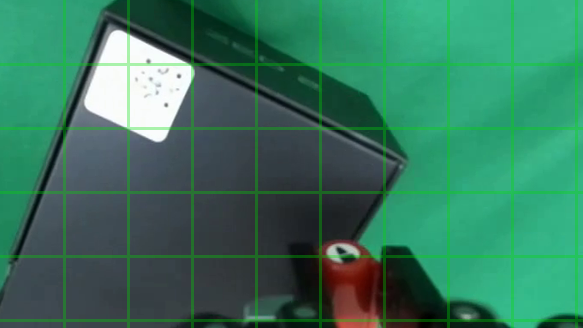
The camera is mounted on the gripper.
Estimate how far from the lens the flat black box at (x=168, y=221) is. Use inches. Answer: About 7.8 inches.
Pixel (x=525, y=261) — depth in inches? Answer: It's 11.9 inches away.
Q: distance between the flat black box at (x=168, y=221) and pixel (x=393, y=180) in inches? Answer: Looks like 2.8 inches.
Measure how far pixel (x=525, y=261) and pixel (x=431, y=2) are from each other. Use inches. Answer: ~5.2 inches
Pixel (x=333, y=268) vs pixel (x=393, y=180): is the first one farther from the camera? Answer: no
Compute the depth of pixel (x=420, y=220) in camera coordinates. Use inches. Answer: I'd say 11.5 inches.
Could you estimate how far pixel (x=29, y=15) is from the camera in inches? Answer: About 9.6 inches from the camera.
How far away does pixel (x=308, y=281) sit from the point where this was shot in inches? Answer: Close to 5.7 inches.
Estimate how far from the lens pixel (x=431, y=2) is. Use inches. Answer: 10.1 inches from the camera.
